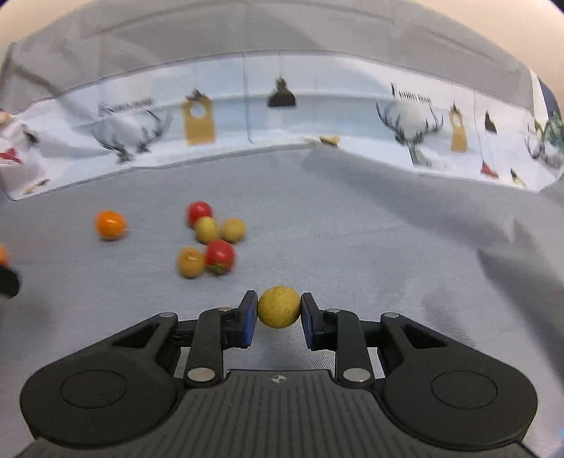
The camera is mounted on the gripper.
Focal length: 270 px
(1) The yellow-green fruit near x=279, y=309 is not as close as the small orange near x=110, y=223 to which side edge of the photo, left or right?
[A] right
[B] left
Solution: B
(2) Which of the two gets the larger horizontal pixel coordinate, the yellow-green fruit near x=279, y=309 or the small orange near x=110, y=223?
[A] the yellow-green fruit
[B] the small orange
Solution: A
(3) If the only one of the yellow-green fruit near x=279, y=309 and the red tomato near x=220, y=253 left unmoved is the one nearest the lens, is the red tomato near x=220, y=253 left unmoved?
[A] no
[B] yes
Solution: A
